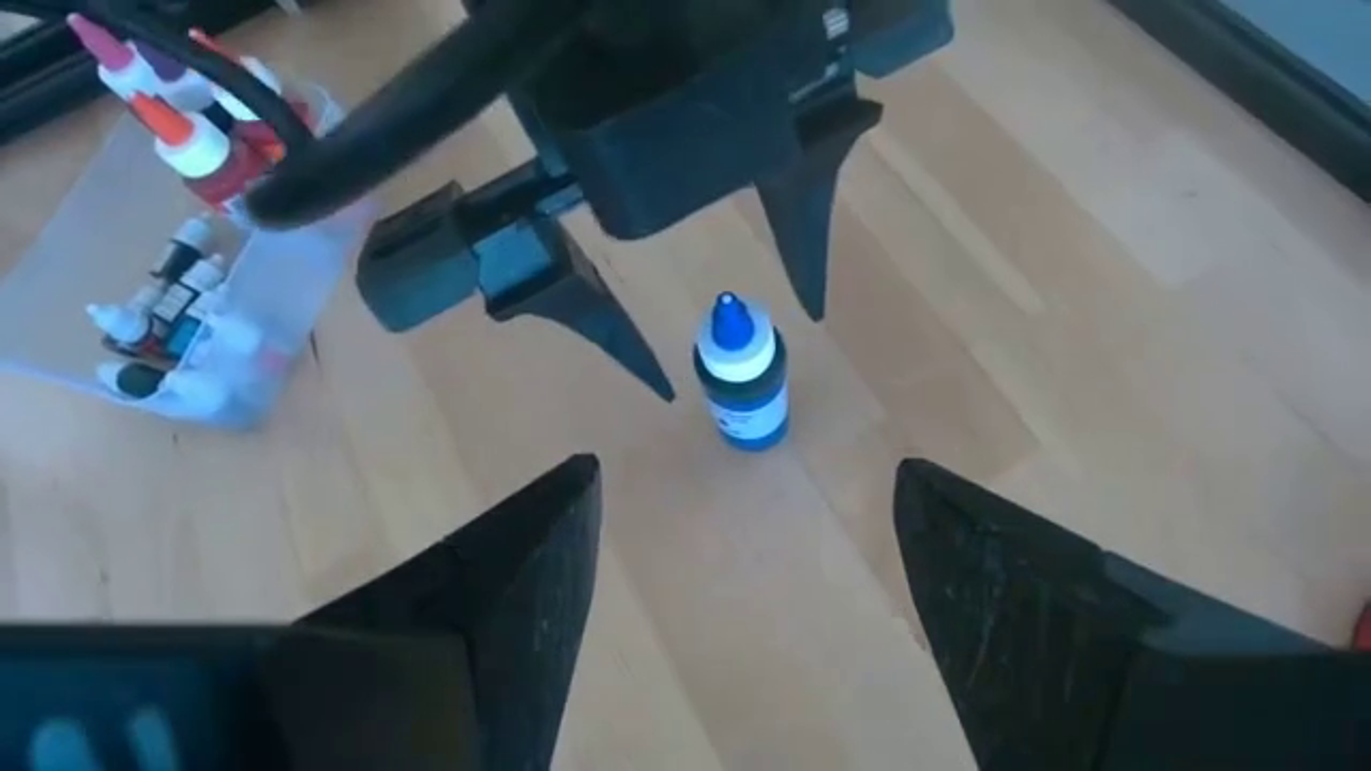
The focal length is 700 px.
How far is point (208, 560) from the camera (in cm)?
34.5
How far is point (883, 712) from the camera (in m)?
0.27
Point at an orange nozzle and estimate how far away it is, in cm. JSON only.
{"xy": [168, 125], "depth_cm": 31.0}
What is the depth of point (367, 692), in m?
0.05
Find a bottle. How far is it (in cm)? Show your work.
Location: (740, 345)
Edges: (697, 374), (785, 369)
Size in pixels = sqrt((785 - 697)^2 + (374 - 369)^2) = 88 px
True size ≈ 3.2 cm
Depth = focal length * true size / size in pixels = 700 * 3.2 / 88 = 25.5 cm
